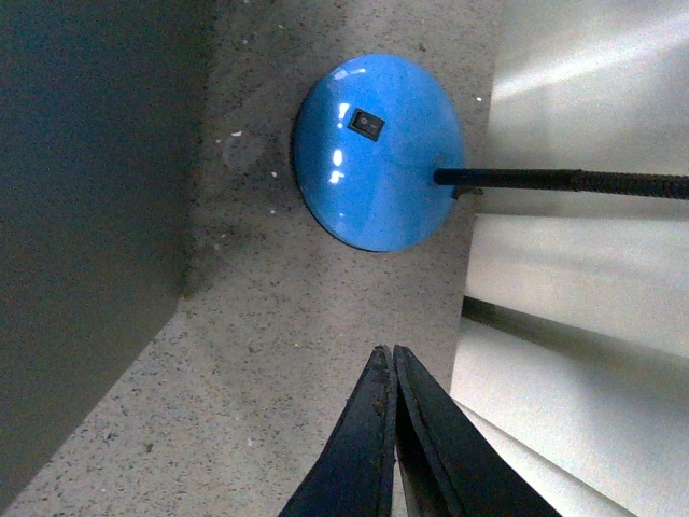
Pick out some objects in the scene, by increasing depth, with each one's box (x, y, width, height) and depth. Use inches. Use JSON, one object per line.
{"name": "black rod", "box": [434, 169, 255, 30], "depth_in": 7.3}
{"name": "white panel", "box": [451, 320, 238, 197], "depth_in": 9.7}
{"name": "white panel", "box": [466, 215, 223, 142], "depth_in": 10.0}
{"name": "white panel", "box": [458, 403, 175, 114], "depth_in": 10.7}

